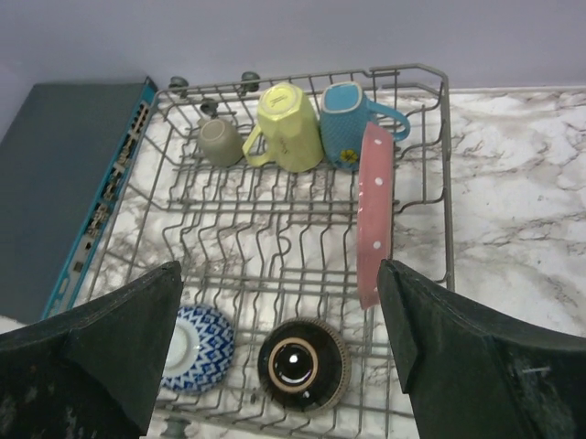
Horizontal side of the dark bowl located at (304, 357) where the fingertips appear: left
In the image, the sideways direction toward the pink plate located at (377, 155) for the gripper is right.
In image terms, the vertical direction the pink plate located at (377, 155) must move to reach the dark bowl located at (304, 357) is down.
